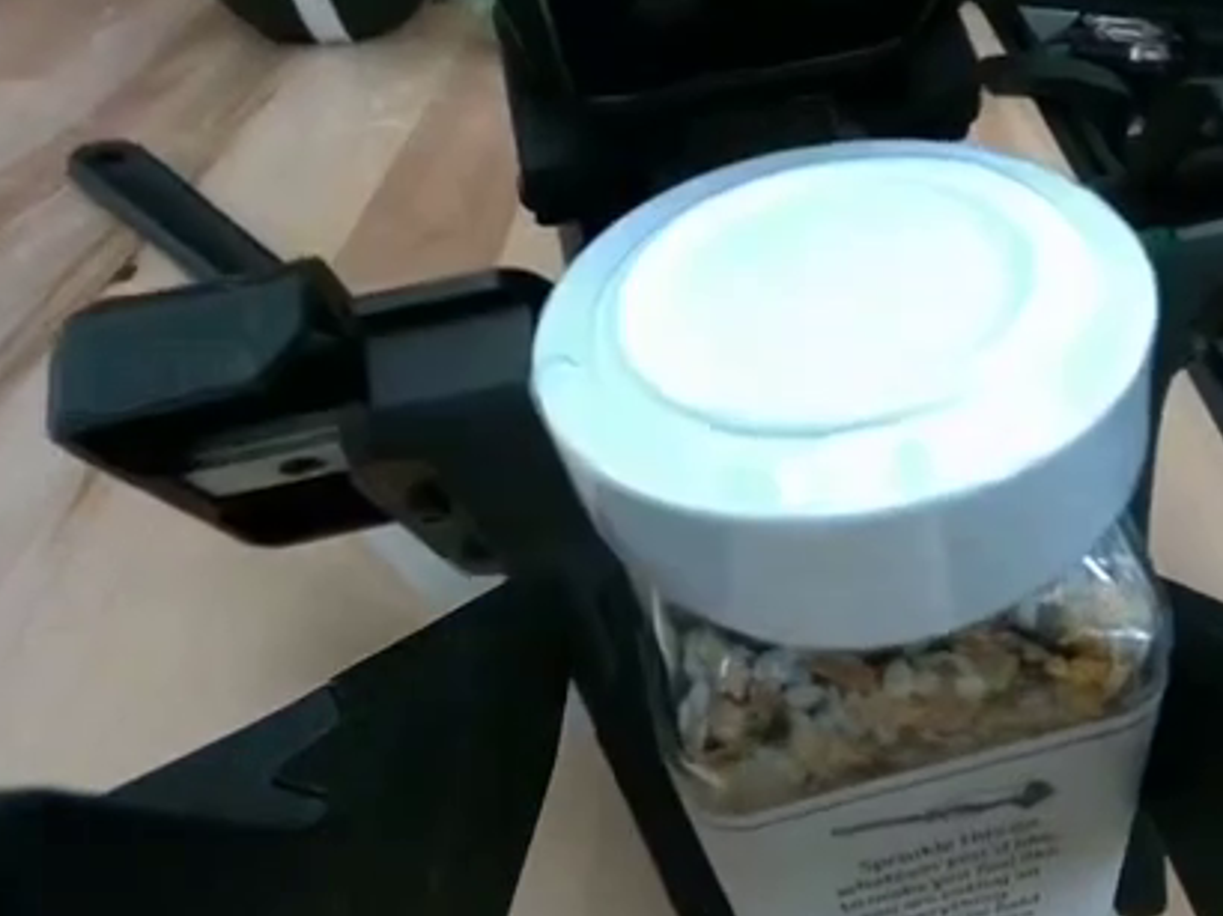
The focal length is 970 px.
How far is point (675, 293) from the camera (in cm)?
7.1
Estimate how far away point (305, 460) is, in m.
0.128
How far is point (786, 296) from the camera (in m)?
0.069
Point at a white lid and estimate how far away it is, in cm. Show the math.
Location: (839, 356)
Edges: (535, 395), (1146, 395)
Apparent span = 1146 - 535 = 611 px
Real span ≈ 4.0 cm
Distance = focal length * real span / apparent span = 970 * 4.0 / 611 = 6.4 cm
